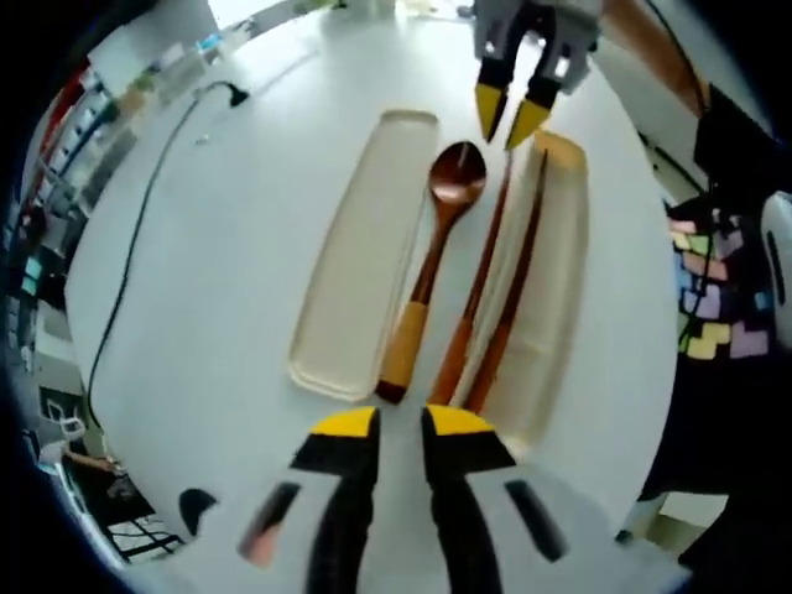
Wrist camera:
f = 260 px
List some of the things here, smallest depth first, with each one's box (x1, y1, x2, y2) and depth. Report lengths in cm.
beige cutlery case: [450, 132, 589, 455]; 12.6 cm
wooden spoon: [463, 151, 548, 415]; 12.8 cm
wooden spoon: [428, 152, 512, 406]; 13.4 cm
beige cutlery case: [288, 110, 439, 402]; 14.5 cm
wooden spoon: [375, 142, 486, 403]; 16.2 cm

